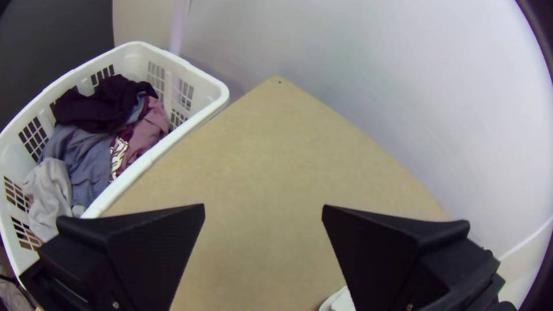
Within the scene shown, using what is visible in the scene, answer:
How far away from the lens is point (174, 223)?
7.2 cm

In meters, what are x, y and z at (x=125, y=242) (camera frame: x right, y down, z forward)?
(-0.040, 0.024, 0.044)

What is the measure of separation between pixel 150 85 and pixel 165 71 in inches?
3.66

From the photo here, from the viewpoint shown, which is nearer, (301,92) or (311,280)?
(311,280)

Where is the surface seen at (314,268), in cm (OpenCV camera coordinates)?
(6.8, 14.5, 22.8)

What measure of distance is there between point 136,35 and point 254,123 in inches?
31.64

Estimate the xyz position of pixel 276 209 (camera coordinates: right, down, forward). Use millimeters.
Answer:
(18, 69, 263)

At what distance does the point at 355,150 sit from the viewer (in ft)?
1.27

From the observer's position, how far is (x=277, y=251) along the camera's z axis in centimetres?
23.0

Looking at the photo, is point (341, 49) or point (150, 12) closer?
point (341, 49)

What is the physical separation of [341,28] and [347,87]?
6.27 inches

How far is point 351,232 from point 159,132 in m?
0.53

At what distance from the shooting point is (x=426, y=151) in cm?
43.1

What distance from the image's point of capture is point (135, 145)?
409 mm

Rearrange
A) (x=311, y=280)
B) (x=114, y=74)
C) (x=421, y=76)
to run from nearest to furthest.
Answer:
(x=311, y=280), (x=421, y=76), (x=114, y=74)

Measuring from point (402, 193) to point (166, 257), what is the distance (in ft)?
1.53

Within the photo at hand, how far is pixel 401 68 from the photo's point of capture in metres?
0.35

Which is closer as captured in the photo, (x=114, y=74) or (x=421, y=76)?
(x=421, y=76)

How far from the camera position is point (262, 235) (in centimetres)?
23.8

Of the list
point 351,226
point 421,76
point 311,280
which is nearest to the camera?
point 351,226

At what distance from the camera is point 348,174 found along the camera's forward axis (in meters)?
0.34

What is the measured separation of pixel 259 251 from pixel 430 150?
545 mm

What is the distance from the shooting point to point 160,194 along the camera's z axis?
22.7cm
